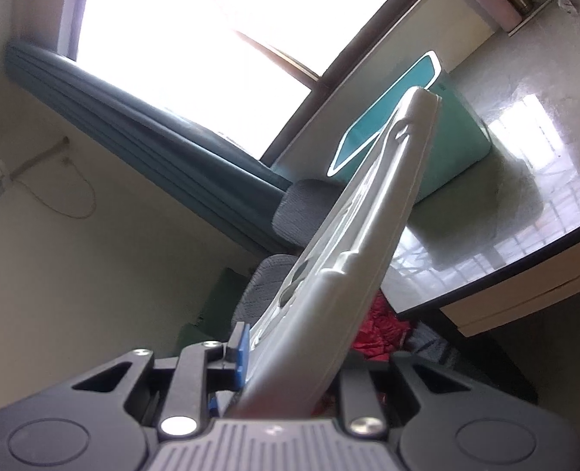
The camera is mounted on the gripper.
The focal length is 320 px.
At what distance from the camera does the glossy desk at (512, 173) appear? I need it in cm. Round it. roughly 36 cm
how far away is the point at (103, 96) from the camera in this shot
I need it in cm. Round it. roughly 115 cm
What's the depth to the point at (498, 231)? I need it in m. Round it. roughly 0.33 m
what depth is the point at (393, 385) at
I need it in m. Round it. roughly 0.08 m
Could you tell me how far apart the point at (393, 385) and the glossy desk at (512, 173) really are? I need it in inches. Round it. roughly 16 in
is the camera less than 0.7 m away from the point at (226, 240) no
